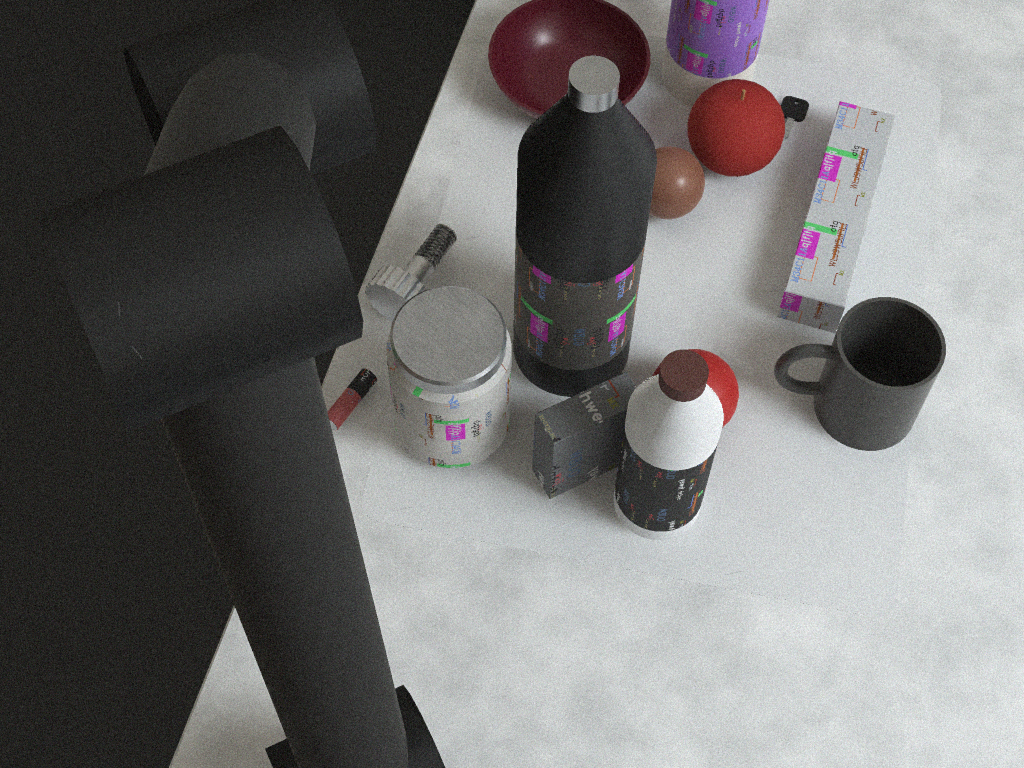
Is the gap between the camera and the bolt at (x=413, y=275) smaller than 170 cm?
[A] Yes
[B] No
[A] Yes

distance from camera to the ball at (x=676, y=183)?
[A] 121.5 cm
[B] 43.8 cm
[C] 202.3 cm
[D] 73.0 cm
[A] 121.5 cm

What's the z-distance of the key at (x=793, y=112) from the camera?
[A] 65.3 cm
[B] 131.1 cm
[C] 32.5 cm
[B] 131.1 cm

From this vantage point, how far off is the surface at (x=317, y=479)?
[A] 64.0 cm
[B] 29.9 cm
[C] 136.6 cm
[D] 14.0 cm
[A] 64.0 cm

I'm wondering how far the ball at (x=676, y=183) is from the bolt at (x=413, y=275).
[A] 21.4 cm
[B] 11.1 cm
[A] 21.4 cm

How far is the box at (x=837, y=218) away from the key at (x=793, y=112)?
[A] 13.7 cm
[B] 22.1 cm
[A] 13.7 cm

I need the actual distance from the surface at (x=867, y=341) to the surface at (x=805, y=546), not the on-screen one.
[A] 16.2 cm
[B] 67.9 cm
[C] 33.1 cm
[A] 16.2 cm

